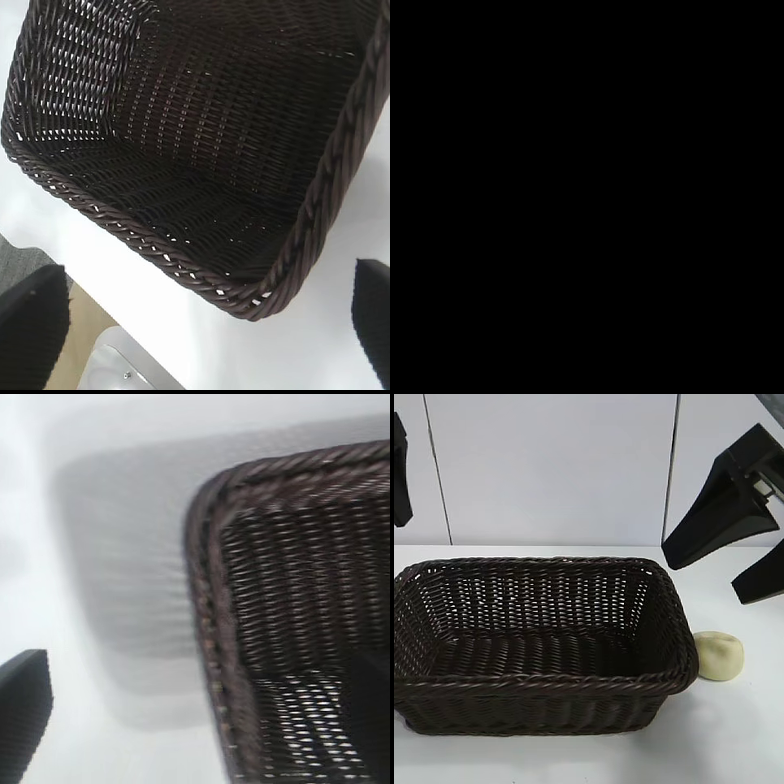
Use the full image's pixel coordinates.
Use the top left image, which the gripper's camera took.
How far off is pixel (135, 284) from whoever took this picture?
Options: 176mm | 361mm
361mm
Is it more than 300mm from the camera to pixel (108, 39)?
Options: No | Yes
Yes
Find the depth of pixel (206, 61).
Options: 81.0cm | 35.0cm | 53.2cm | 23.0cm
35.0cm
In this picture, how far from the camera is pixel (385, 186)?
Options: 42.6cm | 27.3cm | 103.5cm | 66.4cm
27.3cm
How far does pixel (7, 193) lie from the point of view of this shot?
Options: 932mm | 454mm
454mm
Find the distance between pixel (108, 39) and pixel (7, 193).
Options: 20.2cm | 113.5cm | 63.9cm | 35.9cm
20.2cm
